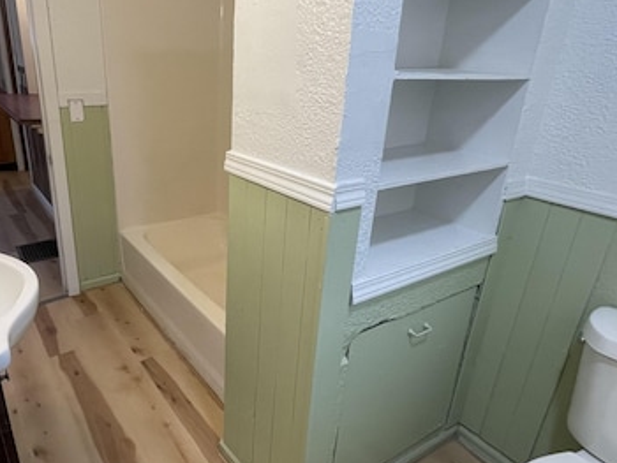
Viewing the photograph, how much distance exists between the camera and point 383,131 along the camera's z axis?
42.3 inches

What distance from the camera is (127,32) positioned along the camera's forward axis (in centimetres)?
227

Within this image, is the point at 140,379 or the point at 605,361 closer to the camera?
the point at 605,361

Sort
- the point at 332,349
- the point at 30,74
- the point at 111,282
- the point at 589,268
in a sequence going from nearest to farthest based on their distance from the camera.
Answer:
1. the point at 332,349
2. the point at 589,268
3. the point at 111,282
4. the point at 30,74

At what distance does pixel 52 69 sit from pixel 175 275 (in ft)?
3.91

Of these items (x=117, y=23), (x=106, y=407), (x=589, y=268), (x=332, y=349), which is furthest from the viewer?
(x=117, y=23)

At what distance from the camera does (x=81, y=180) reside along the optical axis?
233 centimetres

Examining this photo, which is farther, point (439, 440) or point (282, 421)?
point (439, 440)

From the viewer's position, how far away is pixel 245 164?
3.96 feet

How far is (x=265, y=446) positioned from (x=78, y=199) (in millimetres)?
1705

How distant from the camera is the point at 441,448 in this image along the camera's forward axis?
6.08ft

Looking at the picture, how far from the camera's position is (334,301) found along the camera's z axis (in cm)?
114

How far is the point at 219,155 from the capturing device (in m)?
2.90

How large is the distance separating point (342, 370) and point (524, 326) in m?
0.73

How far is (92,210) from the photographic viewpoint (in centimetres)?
243

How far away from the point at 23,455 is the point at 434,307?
61.0 inches

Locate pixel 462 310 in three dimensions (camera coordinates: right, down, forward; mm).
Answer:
(490, 263, 1598)

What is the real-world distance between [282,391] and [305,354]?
190 mm

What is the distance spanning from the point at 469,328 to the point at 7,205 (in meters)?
3.83

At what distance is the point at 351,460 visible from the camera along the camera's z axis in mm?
1468

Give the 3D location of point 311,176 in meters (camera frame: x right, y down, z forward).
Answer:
(0.00, -0.13, 1.05)

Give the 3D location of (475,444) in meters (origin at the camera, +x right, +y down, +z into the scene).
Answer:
(0.61, 0.82, 1.85)

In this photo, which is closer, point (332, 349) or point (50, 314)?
point (332, 349)
